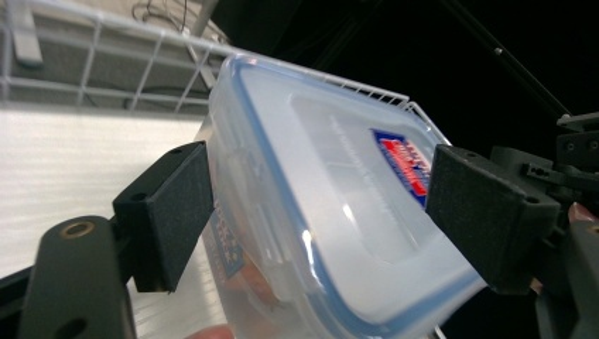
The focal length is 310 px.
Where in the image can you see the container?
(339,212)

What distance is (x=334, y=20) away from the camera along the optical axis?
1309 mm

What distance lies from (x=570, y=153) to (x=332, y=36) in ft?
3.94

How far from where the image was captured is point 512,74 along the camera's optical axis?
953 mm

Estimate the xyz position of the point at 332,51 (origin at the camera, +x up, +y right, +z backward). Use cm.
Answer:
(51.2, 14.3, -132.6)

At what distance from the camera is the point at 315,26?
136.9 centimetres

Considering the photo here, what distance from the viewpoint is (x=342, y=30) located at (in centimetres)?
129.3

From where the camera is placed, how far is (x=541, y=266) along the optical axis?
74 millimetres

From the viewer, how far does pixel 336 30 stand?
4.300 ft

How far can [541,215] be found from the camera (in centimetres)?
7.3

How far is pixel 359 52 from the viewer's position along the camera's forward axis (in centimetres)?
126.2

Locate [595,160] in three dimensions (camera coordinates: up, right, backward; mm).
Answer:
(8, 243, -250)
